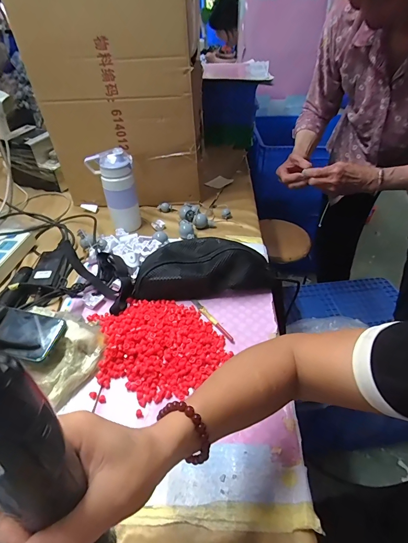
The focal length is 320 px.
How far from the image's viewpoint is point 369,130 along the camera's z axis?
887 mm

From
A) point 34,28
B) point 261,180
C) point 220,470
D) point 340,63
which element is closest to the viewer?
point 220,470

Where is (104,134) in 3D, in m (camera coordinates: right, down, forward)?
(-0.256, -0.351, 0.816)

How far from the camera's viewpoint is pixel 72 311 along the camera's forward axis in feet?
1.956

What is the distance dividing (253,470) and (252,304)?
11.10 inches

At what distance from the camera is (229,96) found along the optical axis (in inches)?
47.46

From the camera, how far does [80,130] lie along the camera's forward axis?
815mm

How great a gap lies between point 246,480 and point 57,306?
0.438 meters

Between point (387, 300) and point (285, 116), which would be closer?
point (387, 300)

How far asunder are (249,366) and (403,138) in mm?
868

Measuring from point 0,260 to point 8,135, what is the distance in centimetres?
60.0

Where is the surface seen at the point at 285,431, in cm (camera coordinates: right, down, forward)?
(10.9, 21.6, 42.8)

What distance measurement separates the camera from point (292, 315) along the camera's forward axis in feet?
3.674

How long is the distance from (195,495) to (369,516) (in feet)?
0.995

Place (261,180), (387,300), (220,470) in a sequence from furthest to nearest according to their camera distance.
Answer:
(261,180) → (387,300) → (220,470)

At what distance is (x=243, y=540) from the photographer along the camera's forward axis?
0.338m

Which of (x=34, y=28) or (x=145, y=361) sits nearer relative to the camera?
(x=145, y=361)

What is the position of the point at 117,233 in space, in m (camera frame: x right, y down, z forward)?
(-0.211, -0.093, 0.780)

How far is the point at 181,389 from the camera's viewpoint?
1.521 feet

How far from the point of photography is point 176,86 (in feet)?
2.459

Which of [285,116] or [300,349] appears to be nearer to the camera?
[300,349]

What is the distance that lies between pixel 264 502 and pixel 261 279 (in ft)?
1.184

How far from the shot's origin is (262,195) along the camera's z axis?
1669 mm
